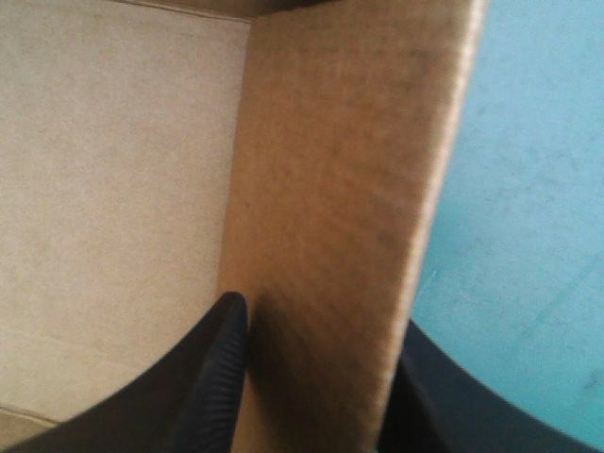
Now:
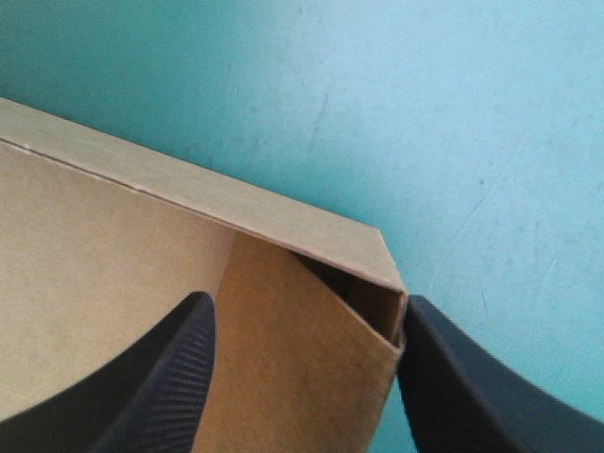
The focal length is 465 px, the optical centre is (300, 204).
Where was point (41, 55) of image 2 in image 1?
out of view
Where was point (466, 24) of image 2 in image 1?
out of view
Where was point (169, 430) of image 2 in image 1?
on the gripper
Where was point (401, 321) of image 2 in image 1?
on the gripper
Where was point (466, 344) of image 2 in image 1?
on the gripper
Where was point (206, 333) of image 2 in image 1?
on the gripper
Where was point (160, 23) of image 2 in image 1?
out of view
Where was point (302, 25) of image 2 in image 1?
out of view
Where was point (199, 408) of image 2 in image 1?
on the gripper
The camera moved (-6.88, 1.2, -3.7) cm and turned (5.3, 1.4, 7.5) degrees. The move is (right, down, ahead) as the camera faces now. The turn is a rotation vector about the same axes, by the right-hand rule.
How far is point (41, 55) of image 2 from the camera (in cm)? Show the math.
In image 1: out of view, so can't triangulate
Depth by eye ≈ 21.4 cm
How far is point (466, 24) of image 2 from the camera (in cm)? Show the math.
In image 1: out of view, so can't triangulate
Depth by eye ≈ 20.1 cm
